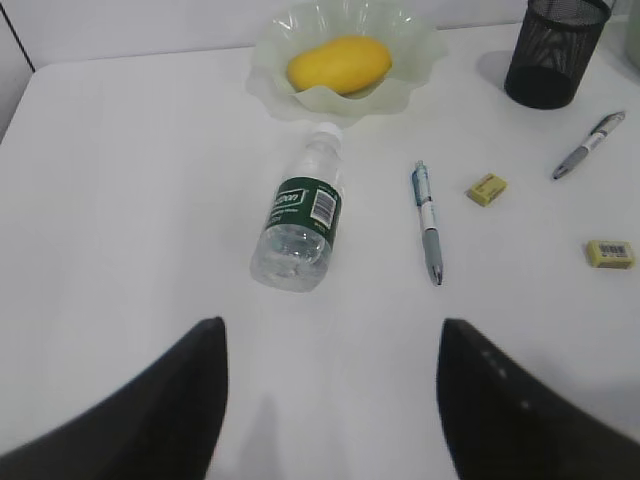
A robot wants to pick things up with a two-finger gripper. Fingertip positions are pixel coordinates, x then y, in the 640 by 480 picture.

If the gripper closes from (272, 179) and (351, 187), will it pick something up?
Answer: Yes

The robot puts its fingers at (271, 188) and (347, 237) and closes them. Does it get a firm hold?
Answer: Yes

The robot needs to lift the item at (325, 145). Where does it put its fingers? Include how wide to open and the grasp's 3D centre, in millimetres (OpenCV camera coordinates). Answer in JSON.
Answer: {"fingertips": [[271, 187], [354, 199]], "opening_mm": 76, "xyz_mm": [-7, -26, 439]}

